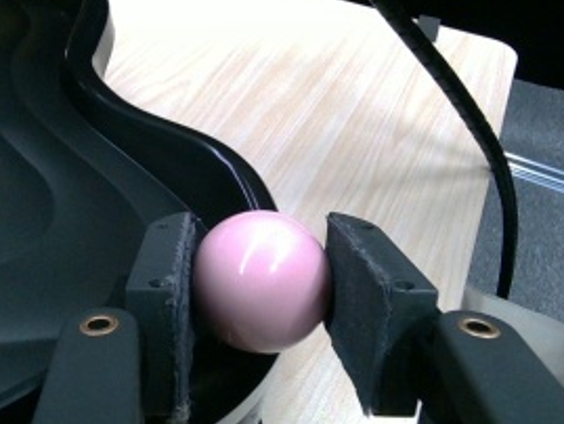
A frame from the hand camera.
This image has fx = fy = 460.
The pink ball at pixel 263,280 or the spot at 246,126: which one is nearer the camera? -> the pink ball at pixel 263,280
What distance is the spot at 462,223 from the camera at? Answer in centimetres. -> 30.8cm
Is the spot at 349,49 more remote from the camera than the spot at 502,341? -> yes
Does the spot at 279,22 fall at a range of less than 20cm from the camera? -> no
